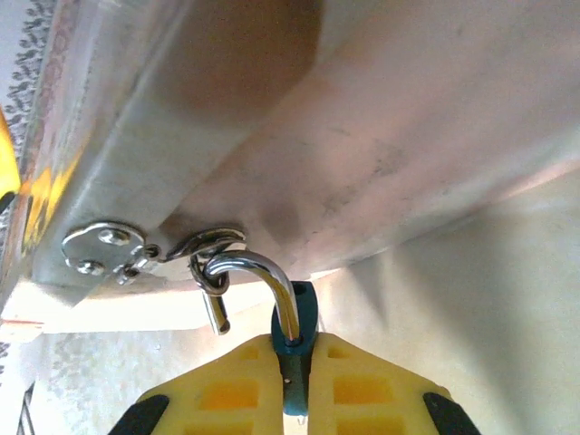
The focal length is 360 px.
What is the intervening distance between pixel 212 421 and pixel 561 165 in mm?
86

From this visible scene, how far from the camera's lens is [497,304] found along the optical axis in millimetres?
83

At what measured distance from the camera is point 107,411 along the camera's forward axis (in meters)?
0.270

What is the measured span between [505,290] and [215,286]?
0.067 m

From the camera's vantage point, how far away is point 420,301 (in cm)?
9.8

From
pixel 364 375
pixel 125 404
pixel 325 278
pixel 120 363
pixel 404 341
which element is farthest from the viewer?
pixel 120 363

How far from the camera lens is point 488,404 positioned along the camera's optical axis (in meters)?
0.081

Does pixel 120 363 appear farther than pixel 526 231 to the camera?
Yes

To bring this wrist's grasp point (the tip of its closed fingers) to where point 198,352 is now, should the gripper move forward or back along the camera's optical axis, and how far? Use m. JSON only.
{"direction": "forward", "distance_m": 0.089}

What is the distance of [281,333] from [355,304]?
3.7 centimetres

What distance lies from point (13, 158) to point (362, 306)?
0.132m

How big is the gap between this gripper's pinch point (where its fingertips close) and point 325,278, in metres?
0.038

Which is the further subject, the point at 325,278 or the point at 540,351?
the point at 325,278

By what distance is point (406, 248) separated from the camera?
0.339ft

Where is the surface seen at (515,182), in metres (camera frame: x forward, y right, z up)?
(0.081, 0.052, 0.009)

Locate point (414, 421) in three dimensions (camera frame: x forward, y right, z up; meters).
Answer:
(0.056, 0.020, -0.032)

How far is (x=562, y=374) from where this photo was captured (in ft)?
0.237

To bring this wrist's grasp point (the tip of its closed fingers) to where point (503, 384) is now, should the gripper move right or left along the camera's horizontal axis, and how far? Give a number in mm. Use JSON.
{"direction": "right", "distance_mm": 47}

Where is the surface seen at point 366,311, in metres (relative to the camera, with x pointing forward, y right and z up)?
(0.110, 0.024, -0.028)

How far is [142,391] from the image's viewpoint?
0.228 metres

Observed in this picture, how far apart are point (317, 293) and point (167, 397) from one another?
7.1 cm

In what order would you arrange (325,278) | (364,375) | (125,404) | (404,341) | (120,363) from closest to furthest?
(364,375), (404,341), (325,278), (125,404), (120,363)

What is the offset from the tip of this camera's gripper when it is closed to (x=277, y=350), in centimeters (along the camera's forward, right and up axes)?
(-1.1, -0.3, 0.6)

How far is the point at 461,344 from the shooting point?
88 millimetres

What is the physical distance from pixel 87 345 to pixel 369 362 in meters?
0.356

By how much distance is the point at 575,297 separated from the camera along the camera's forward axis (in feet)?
0.238
